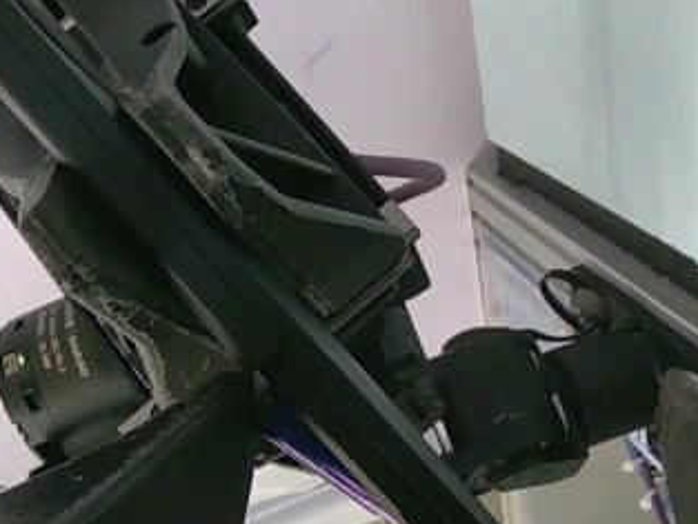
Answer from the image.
Input: distance from camera to the surface at (x=485, y=367)? Round it.
Output: Approximately 19 inches
Input: Is the gap between the camera and the surface at (x=667, y=307) smaller than 30 inches? Reply YES or NO.
Output: YES
Input: I want the one farther from the camera, the surface at (x=683, y=203) or the surface at (x=472, y=307).
Output: The surface at (x=472, y=307)
Input: What's the camera's distance to the surface at (x=416, y=140)? Round it.
Output: Approximately 30 inches
Input: Let me know the depth of the surface at (x=592, y=158). Round it.
Output: Approximately 22 inches
